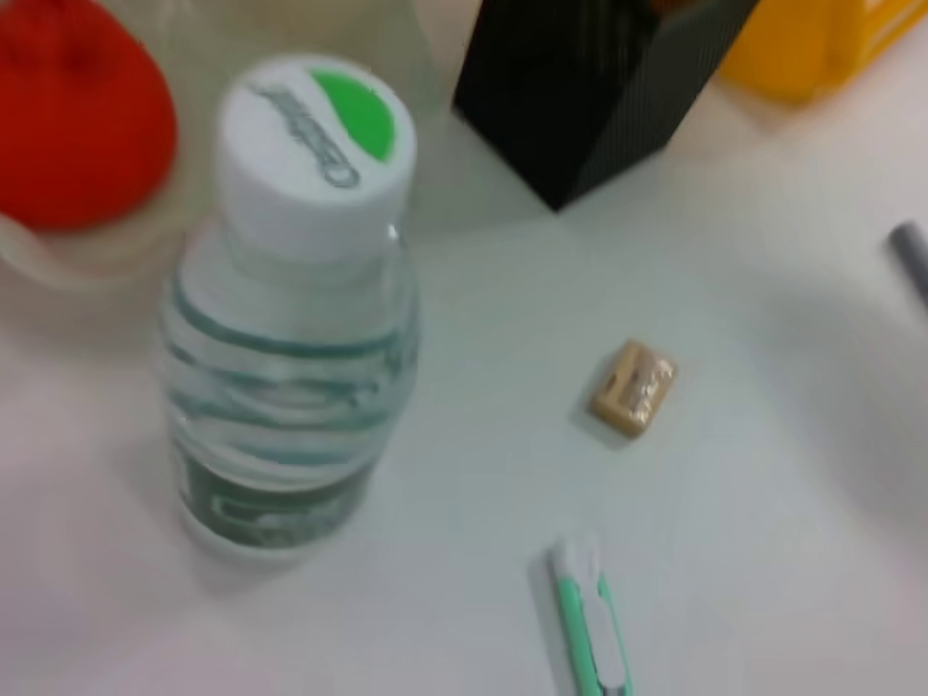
### What horizontal direction, left or right, takes the small tan eraser to the yellow bin at <798, 50> in this picture?
A) right
B) left
A

### Considering only the image's vertical axis, to reach the small tan eraser, which way does the yellow bin at <798, 50> need to move?
A) up
B) down
B

### I need to know whether the small tan eraser is narrow enough for fingers that open to 40 mm. Is it?
A) Yes
B) No
A

